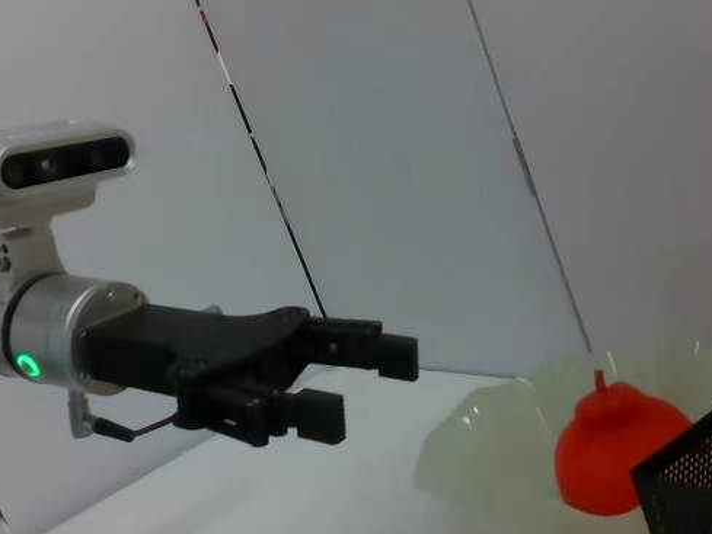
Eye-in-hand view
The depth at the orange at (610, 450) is 504 mm.
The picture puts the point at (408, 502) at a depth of 649 mm.
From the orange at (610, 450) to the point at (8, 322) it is 332 mm.
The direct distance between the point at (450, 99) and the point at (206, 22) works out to 383 mm.
